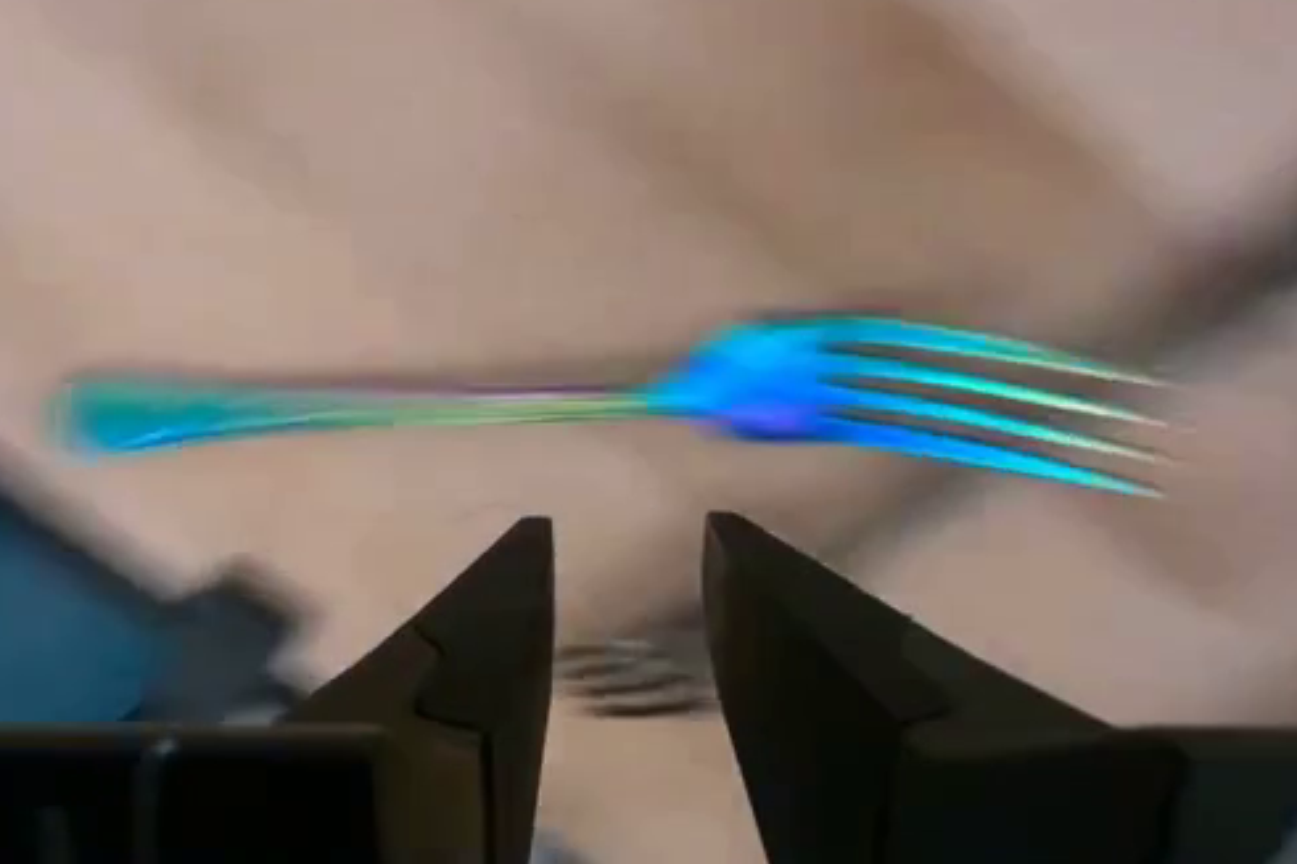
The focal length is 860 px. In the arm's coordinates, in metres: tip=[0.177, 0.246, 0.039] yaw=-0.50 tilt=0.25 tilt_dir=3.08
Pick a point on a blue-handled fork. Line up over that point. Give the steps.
Blue-handled fork: at (801, 379)
Where the gripper would land: (678, 382)
Error right in the image ≈ 0.021 m
Error up in the image ≈ 0.003 m
Image right, in the arm's axes = (cos(yaw), sin(yaw)) = (cos(-0.50), sin(-0.50)) = (0.878, -0.479)
Image up, in the arm's axes = (-sin(yaw), cos(yaw)) = (0.479, 0.878)
Move = error right × image right + error up × image up = 0.021 × (0.878, -0.479) + 0.003 × (0.479, 0.878) = (0.020, -0.007) m
New position = tip + move = (0.177, 0.246) + (0.020, -0.007) = (0.197, 0.239) m
Distance to move = √(0.020² + (-0.007)²) = 0.021 m
Already lined up (within 0.02 m)? 0.021 ≥ 0.02, so no
